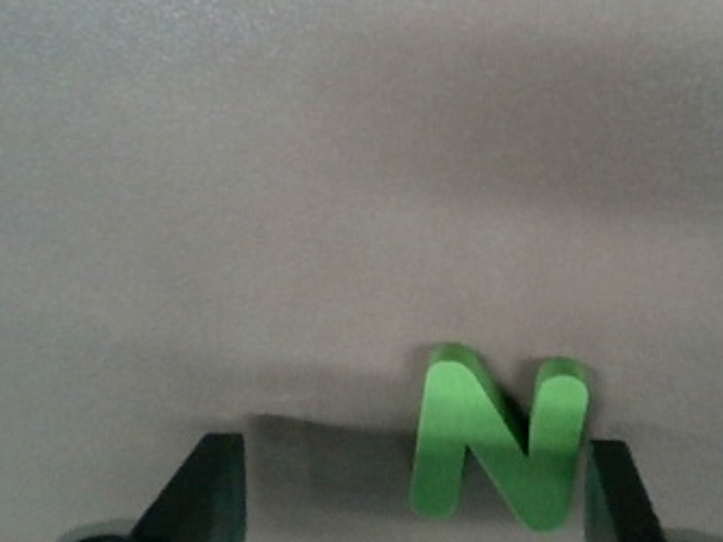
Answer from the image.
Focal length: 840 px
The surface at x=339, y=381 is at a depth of 0.164 m.
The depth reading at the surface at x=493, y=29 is 0.141 m.
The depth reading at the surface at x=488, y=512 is 0.167 m.
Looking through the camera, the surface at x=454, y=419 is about 0.151 m away.
